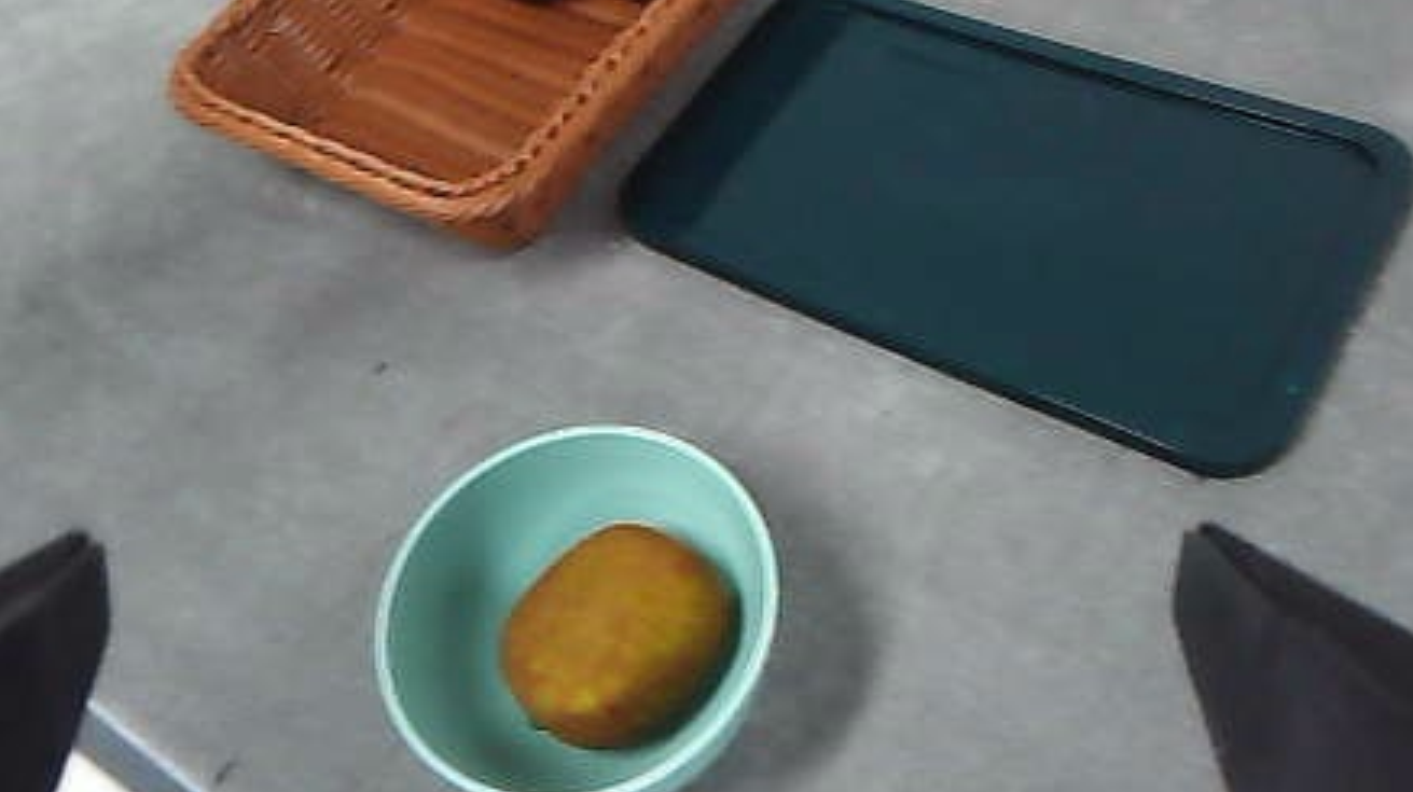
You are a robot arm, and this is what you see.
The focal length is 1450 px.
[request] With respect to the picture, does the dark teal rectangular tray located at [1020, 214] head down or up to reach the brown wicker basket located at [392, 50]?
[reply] Up
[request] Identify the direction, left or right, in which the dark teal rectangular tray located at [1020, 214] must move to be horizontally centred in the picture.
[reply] Left
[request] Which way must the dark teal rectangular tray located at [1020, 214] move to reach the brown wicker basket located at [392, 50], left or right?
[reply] Left
